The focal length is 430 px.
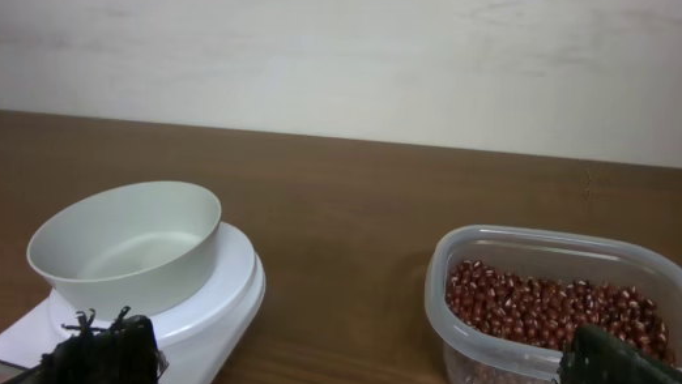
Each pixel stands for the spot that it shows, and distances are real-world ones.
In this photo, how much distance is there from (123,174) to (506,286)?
0.488 m

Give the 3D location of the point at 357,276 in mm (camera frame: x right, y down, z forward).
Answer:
(15, 74, 376)

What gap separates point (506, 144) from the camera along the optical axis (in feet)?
1.927

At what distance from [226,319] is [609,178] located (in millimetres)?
490

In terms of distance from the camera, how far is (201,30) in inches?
24.72

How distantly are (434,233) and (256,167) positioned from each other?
10.15 inches

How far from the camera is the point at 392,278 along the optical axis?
371mm

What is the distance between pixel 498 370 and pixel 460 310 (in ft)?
0.162

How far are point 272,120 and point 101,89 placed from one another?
0.302 metres

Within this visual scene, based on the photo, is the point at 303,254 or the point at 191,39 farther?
the point at 191,39

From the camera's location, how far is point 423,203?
48.0cm

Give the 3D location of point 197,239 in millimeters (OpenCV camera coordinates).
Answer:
(-114, 38, 348)

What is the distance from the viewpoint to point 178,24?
632 millimetres

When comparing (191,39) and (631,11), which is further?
(191,39)

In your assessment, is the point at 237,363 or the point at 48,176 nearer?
the point at 237,363

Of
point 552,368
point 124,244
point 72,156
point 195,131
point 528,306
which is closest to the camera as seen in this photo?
point 552,368

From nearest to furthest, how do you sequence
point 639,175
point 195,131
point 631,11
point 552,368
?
point 552,368
point 631,11
point 639,175
point 195,131

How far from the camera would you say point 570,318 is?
0.860ft

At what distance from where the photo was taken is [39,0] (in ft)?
2.212

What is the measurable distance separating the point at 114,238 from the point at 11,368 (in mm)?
104

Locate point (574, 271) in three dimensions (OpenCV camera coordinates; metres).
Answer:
(0.165, 0.056, 0.291)

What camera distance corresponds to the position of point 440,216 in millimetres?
457

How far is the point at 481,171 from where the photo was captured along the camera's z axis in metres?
0.544
